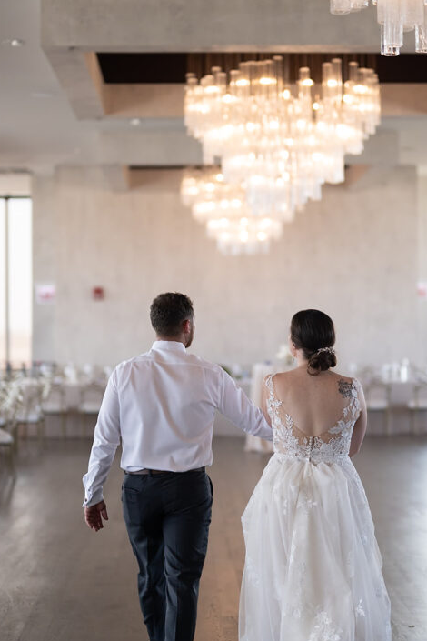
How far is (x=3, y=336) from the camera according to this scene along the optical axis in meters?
37.2

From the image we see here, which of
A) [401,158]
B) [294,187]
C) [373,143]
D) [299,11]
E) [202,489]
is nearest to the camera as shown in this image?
[202,489]

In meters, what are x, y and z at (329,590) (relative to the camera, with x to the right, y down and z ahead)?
(0.45, 1.05, 3.78)

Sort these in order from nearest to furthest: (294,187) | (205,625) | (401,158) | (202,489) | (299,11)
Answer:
(202,489) < (205,625) < (299,11) < (294,187) < (401,158)

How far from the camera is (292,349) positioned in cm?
400

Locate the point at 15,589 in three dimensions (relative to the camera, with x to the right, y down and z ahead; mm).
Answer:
(-1225, 1668, 6098)

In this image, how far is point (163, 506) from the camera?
13.0 ft

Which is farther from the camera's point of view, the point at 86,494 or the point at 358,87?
the point at 358,87

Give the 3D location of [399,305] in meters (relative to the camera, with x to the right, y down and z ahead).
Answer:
(3.31, -0.28, 17.33)

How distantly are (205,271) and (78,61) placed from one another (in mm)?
9243

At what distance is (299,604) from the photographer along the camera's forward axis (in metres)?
3.78

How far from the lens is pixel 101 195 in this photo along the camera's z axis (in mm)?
17366

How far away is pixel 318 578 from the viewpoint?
12.5 ft

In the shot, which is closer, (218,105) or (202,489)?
(202,489)

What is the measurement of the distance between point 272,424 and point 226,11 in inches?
199

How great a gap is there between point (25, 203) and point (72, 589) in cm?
1675

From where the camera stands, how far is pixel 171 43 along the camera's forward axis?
806 cm

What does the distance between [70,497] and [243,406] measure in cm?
574

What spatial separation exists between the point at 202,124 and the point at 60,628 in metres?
5.48

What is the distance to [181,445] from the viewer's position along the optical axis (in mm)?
3951

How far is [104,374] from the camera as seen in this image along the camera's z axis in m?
16.2

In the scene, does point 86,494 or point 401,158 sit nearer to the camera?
point 86,494

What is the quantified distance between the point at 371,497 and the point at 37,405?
5.67 metres
